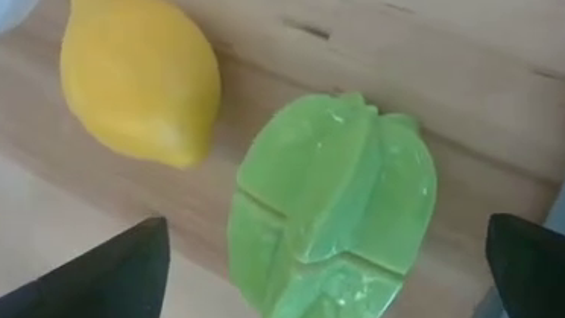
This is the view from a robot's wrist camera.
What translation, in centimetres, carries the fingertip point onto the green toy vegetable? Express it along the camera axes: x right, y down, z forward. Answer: (0.1, -1.2, 0.3)
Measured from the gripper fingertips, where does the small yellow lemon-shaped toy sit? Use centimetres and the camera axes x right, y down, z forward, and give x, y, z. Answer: (-4.8, -3.7, 2.0)
